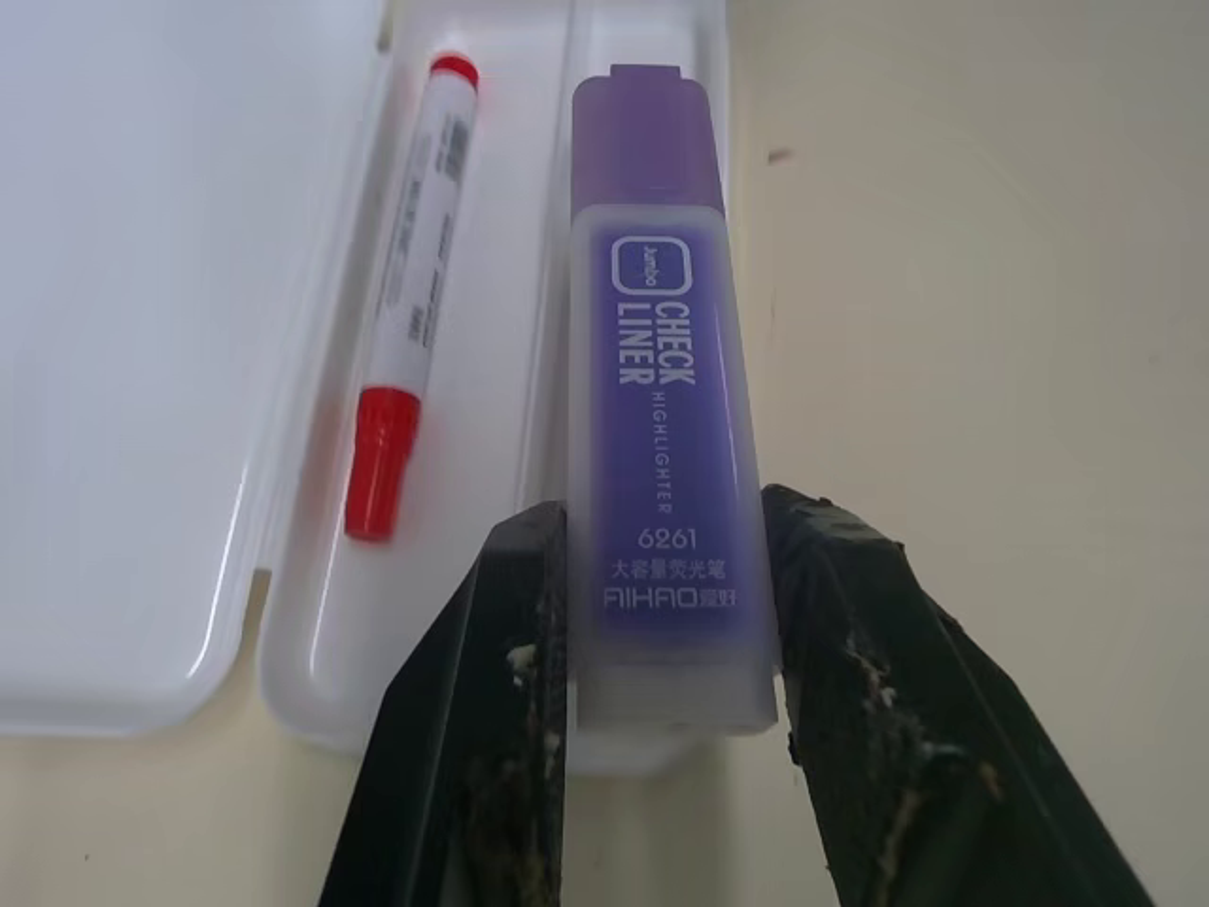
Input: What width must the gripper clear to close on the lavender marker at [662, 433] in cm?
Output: 2
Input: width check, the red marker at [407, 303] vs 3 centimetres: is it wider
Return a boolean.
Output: False
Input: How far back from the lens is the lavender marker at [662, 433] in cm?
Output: 9
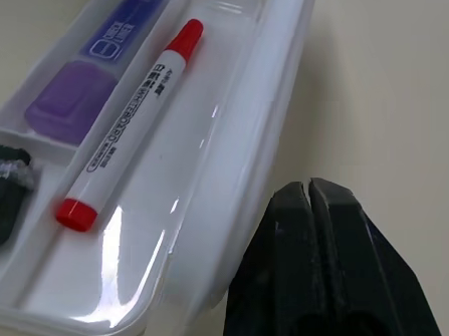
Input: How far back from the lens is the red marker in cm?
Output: 18
